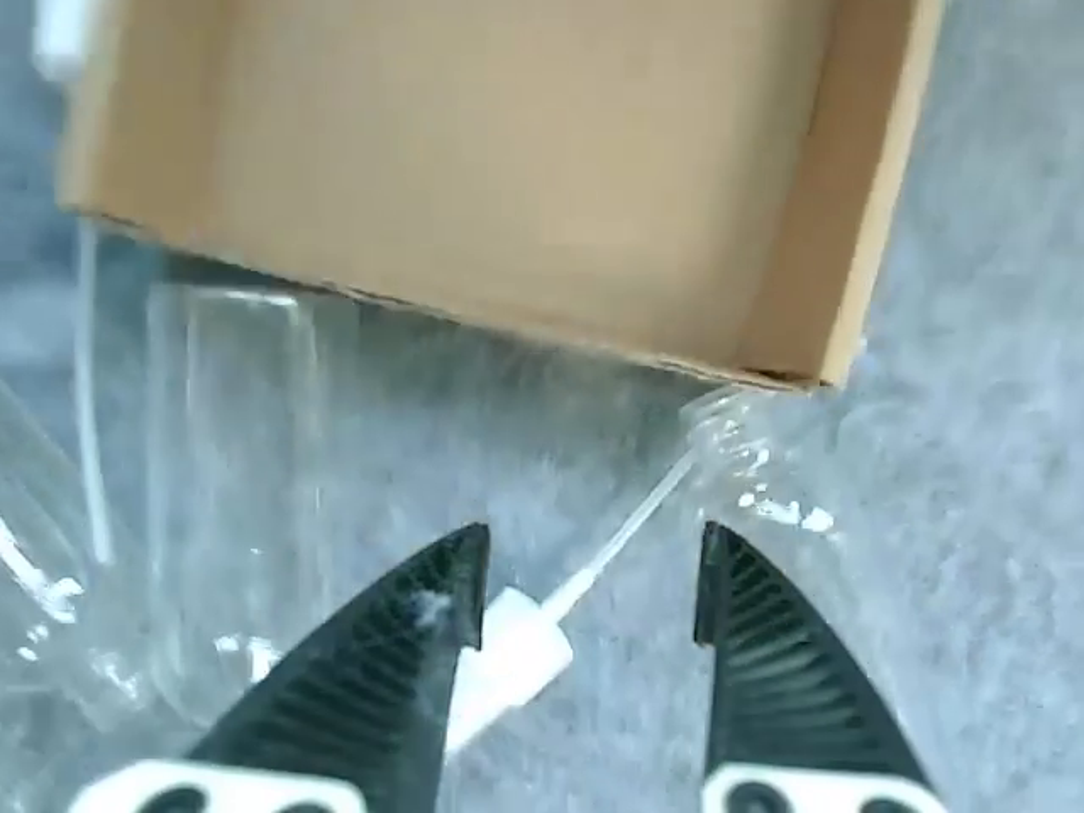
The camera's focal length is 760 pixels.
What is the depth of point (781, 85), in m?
0.183
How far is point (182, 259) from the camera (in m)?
0.181
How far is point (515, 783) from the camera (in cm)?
19.5
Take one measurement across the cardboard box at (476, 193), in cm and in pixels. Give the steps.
Actual span ≈ 15.4 cm
Edges: (61, 193), (896, 193)
Span in the image = 896 - 61 = 835 px
